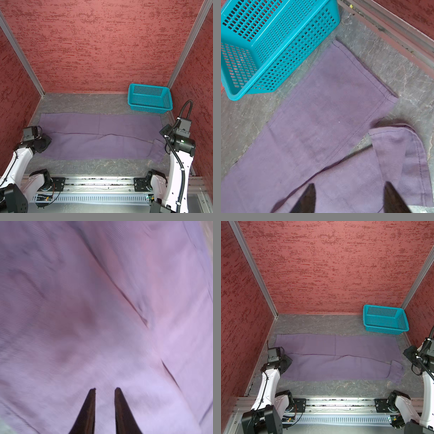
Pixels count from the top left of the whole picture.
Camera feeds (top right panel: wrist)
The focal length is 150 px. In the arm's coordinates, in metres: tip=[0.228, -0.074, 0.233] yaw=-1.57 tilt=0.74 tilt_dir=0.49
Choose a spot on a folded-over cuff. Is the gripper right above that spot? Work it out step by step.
Folded-over cuff: at (401, 154)
Going straight down, the gripper lands at: (389, 154)
Error right in the image ≈ 0.023 m
Error up in the image ≈ 0.001 m
Image right, in the arm's axes = (cos(yaw), sin(yaw)) = (cos(-1.57), sin(-1.57)) = (0.001, -1.000)
Image up, in the arm's axes = (-sin(yaw), cos(yaw)) = (1.000, 0.001)
Move = error right · image right + error up · image up = 0.023 · (0.001, -1.000) + 0.001 · (1.000, 0.001) = (0.001, -0.023) m
Goal = tip + move = (0.228, -0.074) + (0.001, -0.023) = (0.229, -0.097) m
Distance to move = √(0.001² + (-0.023)²) = 0.023 m
Lined up (within 0.02 m)? 0.023 ≥ 0.02, so no
